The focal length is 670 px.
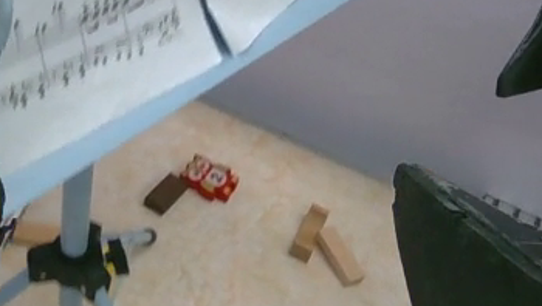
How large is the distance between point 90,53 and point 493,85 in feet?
2.381

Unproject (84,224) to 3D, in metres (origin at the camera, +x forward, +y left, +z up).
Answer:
(0.450, 0.128, -0.049)

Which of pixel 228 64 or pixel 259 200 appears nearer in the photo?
pixel 228 64

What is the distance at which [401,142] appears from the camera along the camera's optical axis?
1005 millimetres

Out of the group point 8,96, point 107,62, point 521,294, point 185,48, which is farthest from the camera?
point 185,48

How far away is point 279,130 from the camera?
3.332 feet

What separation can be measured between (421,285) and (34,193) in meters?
0.164

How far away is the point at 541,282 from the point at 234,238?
0.769m

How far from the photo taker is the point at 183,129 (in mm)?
969

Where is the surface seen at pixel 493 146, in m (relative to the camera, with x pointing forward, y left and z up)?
(0.955, -0.300, 0.012)

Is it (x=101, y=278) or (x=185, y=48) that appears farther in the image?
(x=101, y=278)

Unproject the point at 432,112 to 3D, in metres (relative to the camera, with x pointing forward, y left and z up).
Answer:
(0.956, -0.221, 0.059)

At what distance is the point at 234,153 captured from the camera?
0.958 metres

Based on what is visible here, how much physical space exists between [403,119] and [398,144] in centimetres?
4.5

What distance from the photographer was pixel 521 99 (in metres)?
0.899

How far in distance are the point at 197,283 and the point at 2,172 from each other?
56.4cm

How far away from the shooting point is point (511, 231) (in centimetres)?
10.8

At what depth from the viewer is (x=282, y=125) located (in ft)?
3.375

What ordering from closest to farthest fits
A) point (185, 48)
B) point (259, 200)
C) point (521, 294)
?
point (521, 294), point (185, 48), point (259, 200)

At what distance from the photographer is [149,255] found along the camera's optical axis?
0.797 metres

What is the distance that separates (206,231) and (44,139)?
59.9 centimetres

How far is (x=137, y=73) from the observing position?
0.291 meters

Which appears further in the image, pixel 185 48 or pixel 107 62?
pixel 185 48
